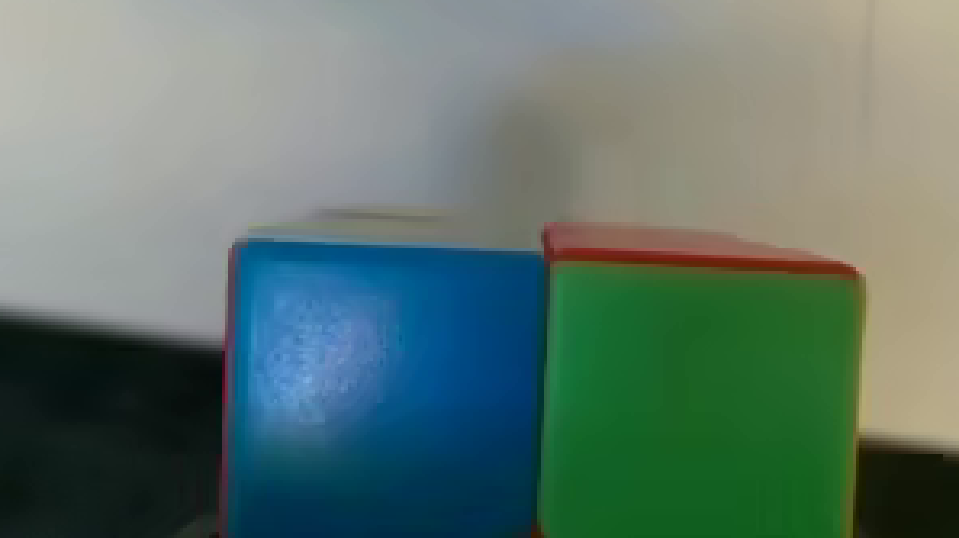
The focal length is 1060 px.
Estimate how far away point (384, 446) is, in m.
0.079
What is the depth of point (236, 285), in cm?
7.9
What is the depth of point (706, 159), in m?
0.205
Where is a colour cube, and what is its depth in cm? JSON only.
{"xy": [542, 420], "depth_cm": 7.9}
